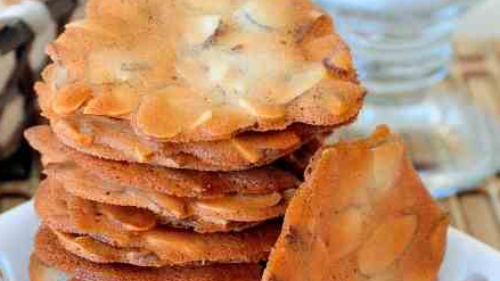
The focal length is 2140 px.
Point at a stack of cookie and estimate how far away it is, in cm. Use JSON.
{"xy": [180, 182], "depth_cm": 44.3}
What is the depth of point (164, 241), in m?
0.444
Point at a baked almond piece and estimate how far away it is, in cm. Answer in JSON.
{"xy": [199, 56], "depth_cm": 46.3}
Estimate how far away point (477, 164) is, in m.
0.591
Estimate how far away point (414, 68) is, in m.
0.600
